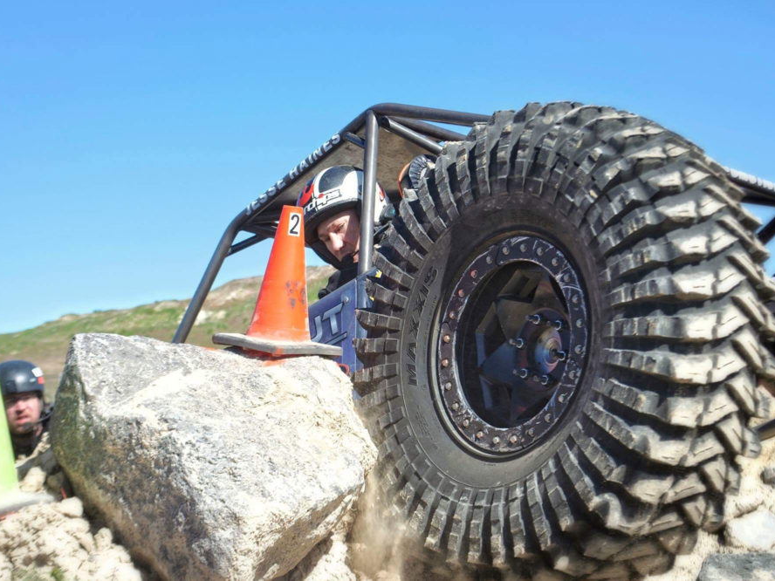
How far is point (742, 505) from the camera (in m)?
2.891
